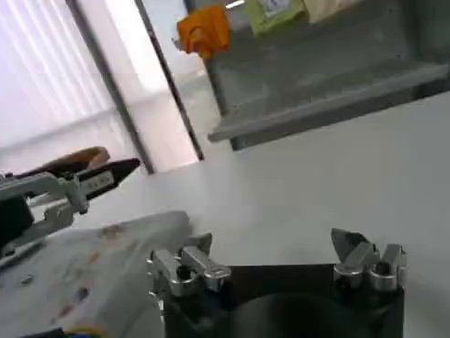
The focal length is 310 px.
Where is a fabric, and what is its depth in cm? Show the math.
Pixel: (275, 17)
Opposite edges: (249, 17), (297, 17)
Apparent span = 297 - 249 = 48 px
True span ~ 16.3 cm
Distance from the camera = focal length * true span / apparent span = 310 * 16.3 / 48 = 105.3 cm
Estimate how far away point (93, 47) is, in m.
1.747
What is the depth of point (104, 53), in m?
1.761
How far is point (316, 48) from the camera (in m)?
1.391
